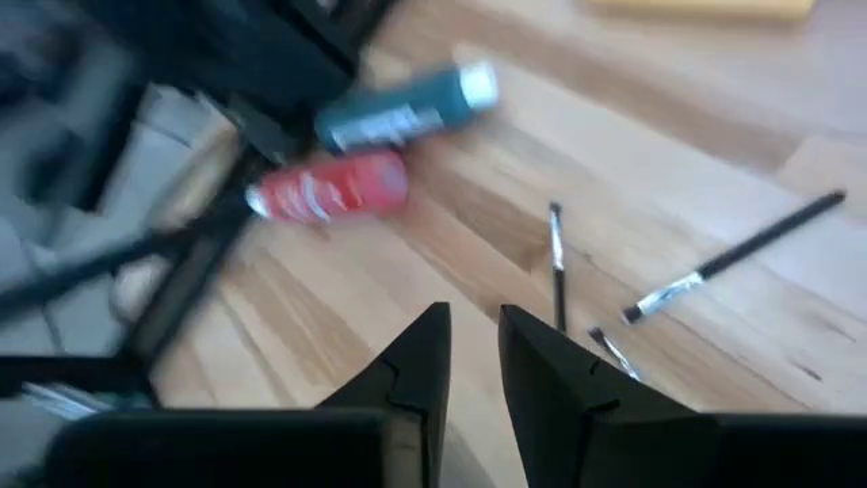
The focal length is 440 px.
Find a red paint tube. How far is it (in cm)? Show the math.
Pixel: (327, 190)
Edges: (322, 160), (332, 219)
Size in the image = √((332 − 322)² + (219 − 160)²) = 60 px
Real size ≈ 5.2 cm
Depth = focal length × real size ÷ size in the image = 440 × 5.2 ÷ 60 = 38.1 cm
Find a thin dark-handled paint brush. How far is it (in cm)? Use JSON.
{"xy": [772, 232], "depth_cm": 25.3}
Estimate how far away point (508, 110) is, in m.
0.359
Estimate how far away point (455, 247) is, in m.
0.355
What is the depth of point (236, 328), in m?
0.458
